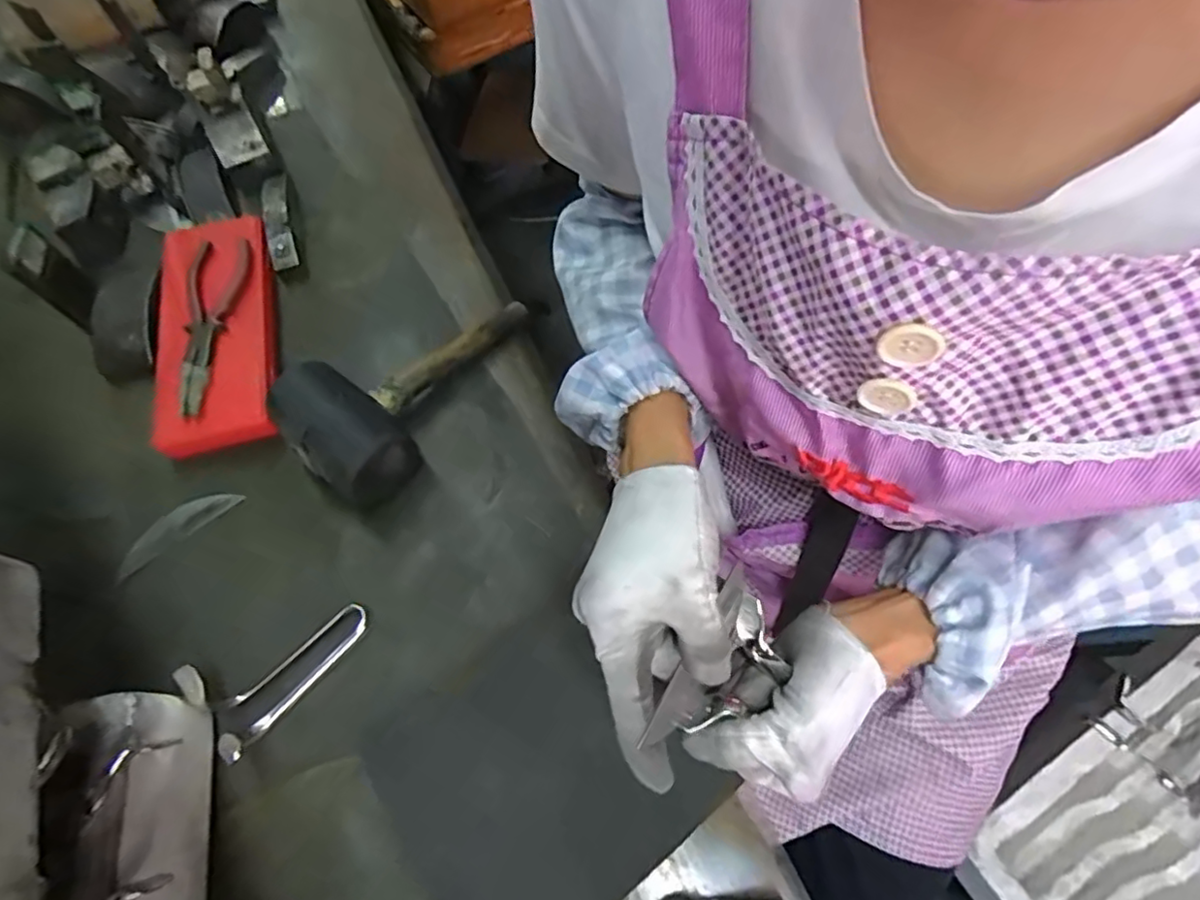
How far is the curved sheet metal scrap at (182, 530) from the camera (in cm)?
49.9
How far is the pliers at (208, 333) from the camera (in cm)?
55.1
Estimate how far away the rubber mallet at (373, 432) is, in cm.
53.5
